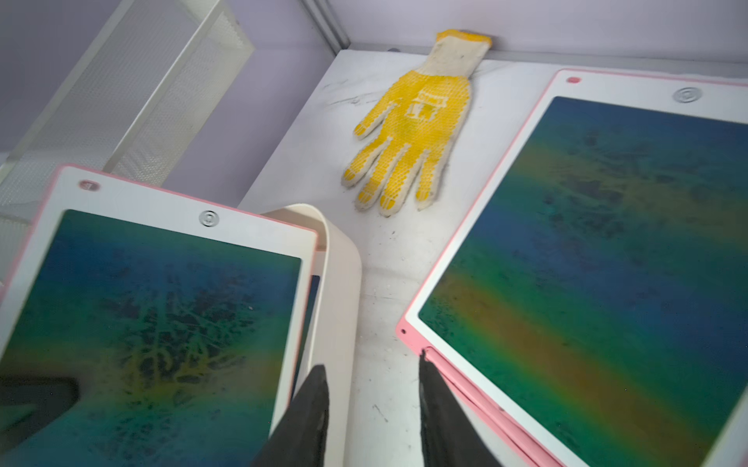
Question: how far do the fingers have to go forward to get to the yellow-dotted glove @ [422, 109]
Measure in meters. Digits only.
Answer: 0.282

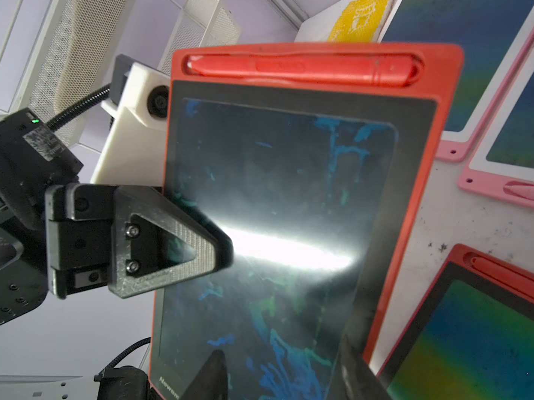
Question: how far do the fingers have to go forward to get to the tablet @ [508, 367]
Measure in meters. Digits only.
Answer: 0.042

